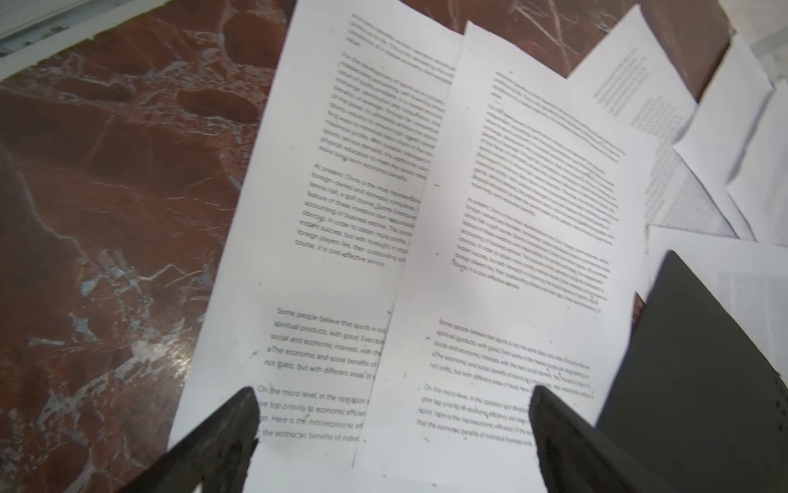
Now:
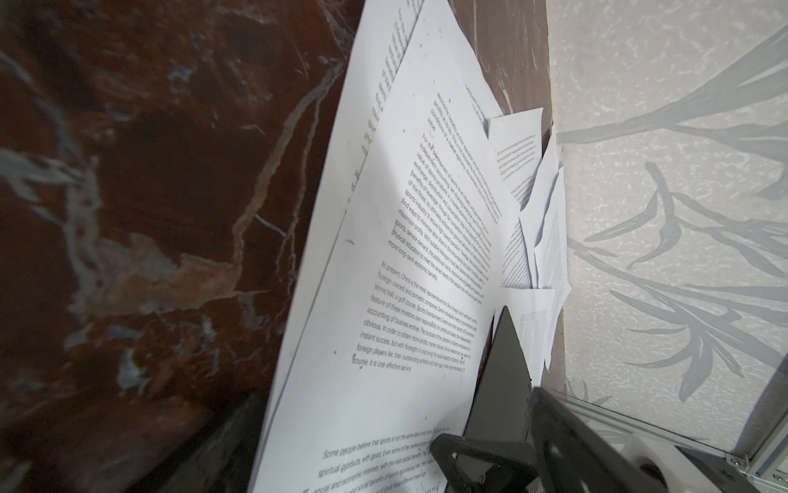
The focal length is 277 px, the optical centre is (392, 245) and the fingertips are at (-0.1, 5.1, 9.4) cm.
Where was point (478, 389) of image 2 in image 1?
[632, 333]
